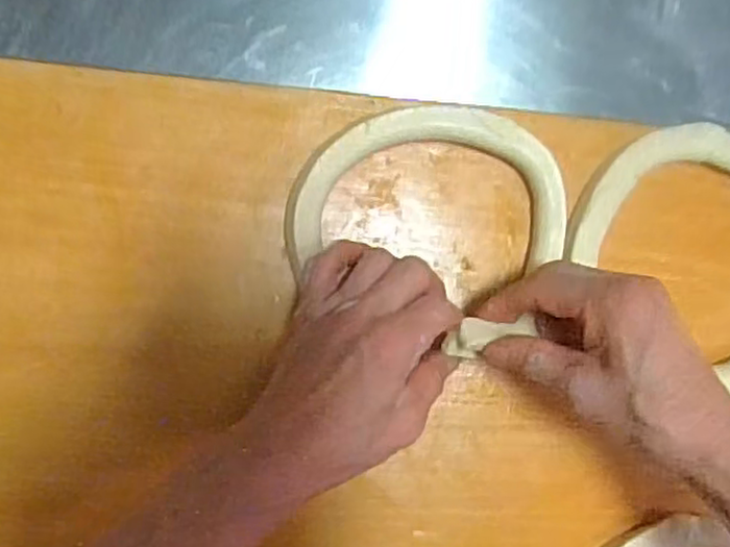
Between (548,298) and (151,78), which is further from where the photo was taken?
(151,78)

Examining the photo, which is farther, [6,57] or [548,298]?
[6,57]

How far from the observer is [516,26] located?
442 mm

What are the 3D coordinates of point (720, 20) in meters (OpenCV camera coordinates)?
(0.212, -0.148, 0.447)

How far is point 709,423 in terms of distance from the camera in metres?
0.312

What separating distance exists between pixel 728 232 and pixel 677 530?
0.179 meters

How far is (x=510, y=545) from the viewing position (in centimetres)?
41.3

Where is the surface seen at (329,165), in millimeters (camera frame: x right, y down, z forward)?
(-18, -56, 400)

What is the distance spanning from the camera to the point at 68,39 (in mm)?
415

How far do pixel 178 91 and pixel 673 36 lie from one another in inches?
11.33

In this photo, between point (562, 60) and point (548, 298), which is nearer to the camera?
point (548, 298)

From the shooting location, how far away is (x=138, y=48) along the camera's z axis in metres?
0.416

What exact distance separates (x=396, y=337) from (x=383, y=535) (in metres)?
0.140

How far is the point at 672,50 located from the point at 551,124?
8.6 centimetres

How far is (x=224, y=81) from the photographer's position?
413 millimetres

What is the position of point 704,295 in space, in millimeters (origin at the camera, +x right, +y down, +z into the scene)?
(204, 15, 433)

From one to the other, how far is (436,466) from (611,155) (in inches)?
8.20

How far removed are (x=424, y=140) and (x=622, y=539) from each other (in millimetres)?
259

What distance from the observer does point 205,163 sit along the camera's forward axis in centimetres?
41.1

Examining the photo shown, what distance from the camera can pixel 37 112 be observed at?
0.408 m

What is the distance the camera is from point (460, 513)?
1.349 ft
